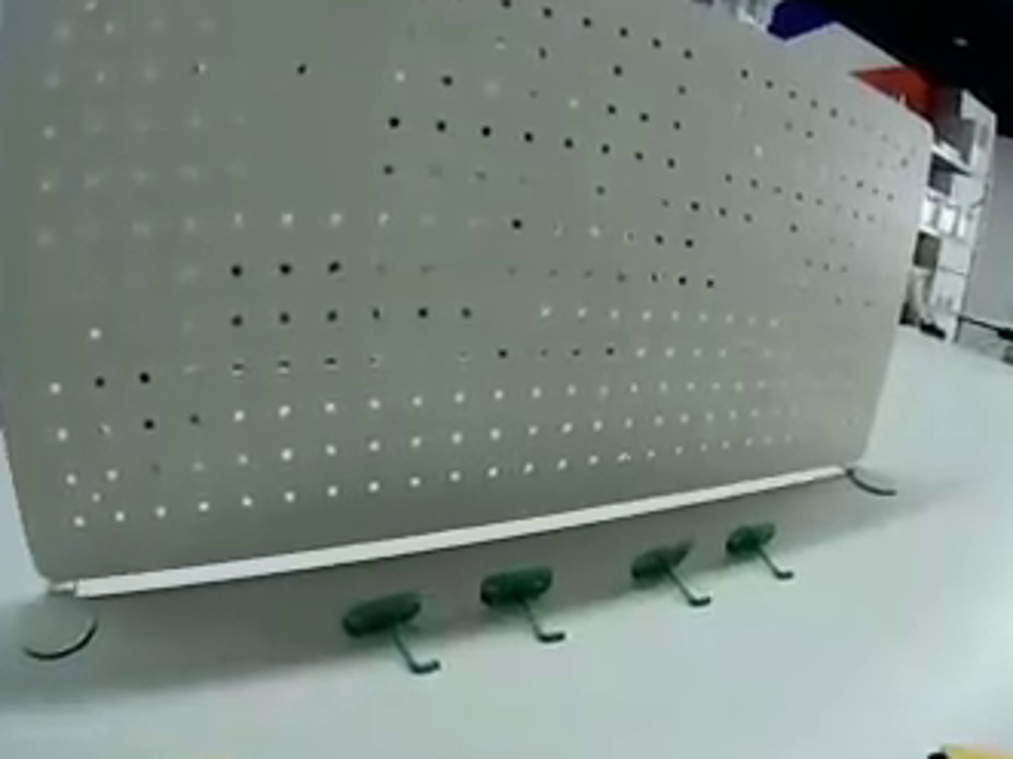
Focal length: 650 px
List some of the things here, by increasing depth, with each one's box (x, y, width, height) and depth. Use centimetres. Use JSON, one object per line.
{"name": "green hook", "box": [343, 591, 98, 85], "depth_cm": 33.0}
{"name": "green hook", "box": [480, 566, 86, 77], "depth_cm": 36.4}
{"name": "green hook", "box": [630, 542, 83, 67], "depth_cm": 41.7}

